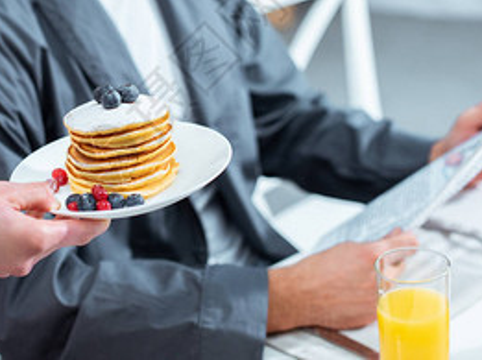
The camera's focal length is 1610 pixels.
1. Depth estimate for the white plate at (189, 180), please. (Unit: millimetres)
About 1503 millimetres
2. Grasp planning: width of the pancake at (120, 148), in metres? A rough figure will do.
About 0.10 metres
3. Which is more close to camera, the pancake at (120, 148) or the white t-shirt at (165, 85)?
The pancake
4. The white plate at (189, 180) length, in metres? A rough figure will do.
About 0.21 metres
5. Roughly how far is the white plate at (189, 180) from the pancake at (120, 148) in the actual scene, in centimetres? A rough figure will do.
About 7 centimetres
